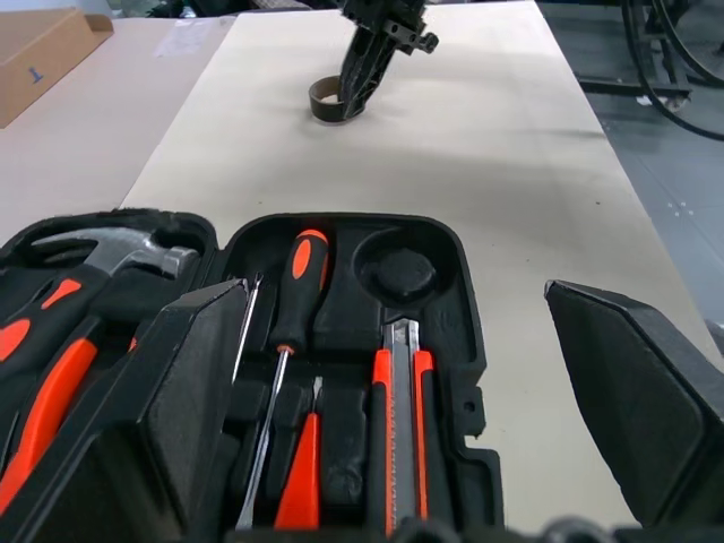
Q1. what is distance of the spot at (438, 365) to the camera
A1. About 21.2 centimetres.

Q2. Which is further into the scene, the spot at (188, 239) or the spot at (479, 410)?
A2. The spot at (188, 239).

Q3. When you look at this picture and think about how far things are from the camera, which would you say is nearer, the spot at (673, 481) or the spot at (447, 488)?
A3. The spot at (673, 481).

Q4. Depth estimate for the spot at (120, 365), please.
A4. About 6.5 centimetres.

